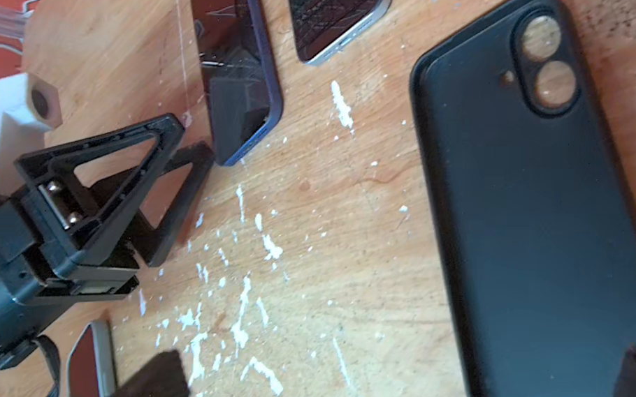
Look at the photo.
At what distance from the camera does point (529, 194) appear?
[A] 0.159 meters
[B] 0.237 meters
[A] 0.159 meters
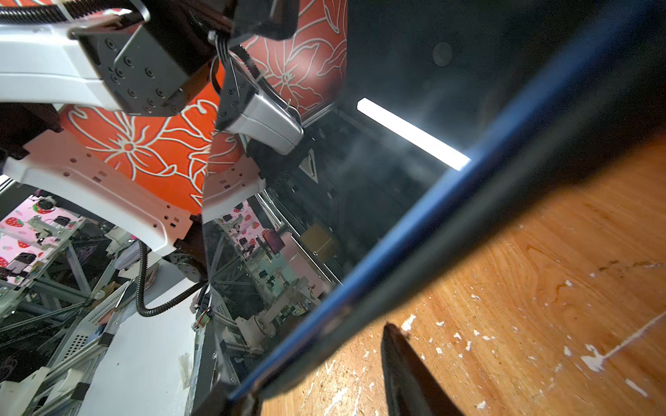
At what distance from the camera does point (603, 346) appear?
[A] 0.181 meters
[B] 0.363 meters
[A] 0.181 meters
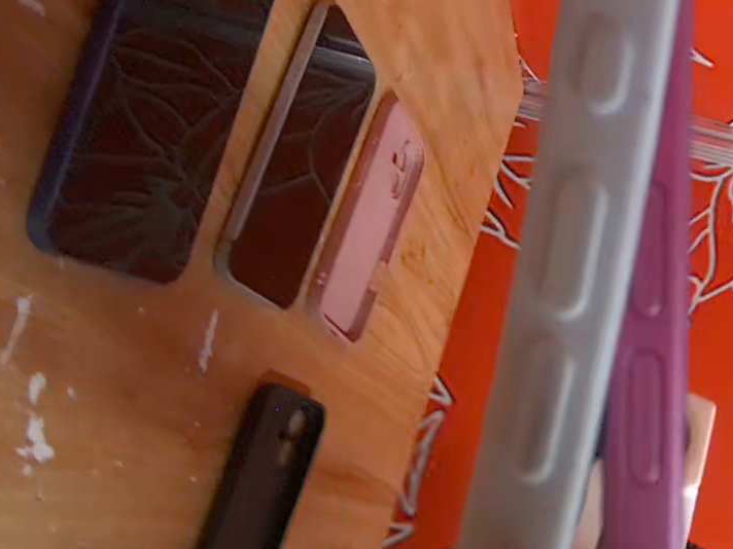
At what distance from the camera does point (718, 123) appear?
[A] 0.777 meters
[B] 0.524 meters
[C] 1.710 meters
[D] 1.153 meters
[A] 0.777 meters
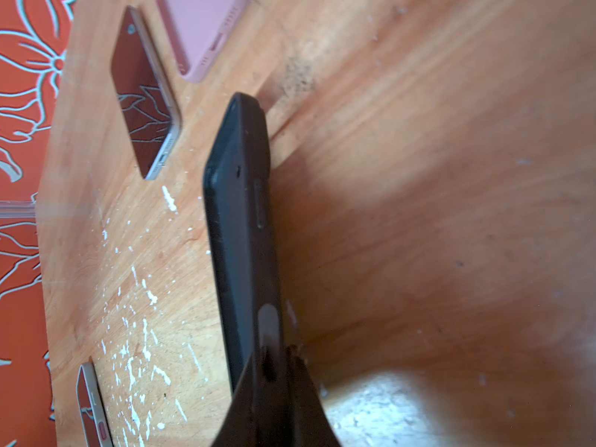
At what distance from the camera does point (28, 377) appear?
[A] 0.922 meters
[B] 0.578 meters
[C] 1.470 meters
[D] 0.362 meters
[B] 0.578 meters
